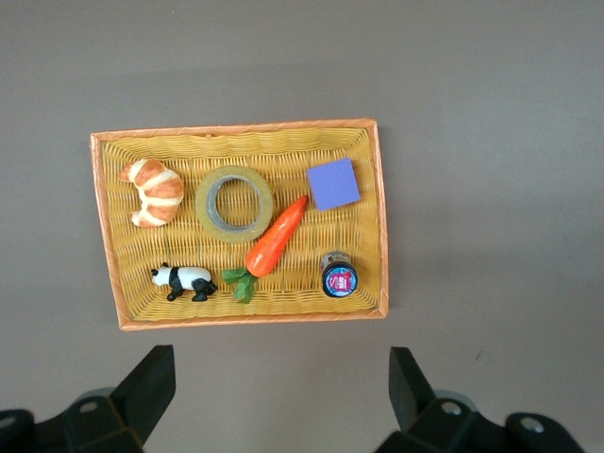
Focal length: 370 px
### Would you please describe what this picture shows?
A yellow wicker basket on a grey surface holds a toy croissant, a roll of tape, a carrot, a blue-purple block, a small black-and-white animal figure and a small dark-lidded jar, with two black gripper fingers at the bottom of the view.

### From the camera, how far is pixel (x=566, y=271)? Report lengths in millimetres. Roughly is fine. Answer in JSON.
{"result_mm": 594}

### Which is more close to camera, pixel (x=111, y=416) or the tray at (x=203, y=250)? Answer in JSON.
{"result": "pixel (x=111, y=416)"}

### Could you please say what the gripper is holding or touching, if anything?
Nothing at all.

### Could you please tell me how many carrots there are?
There is one carrot.

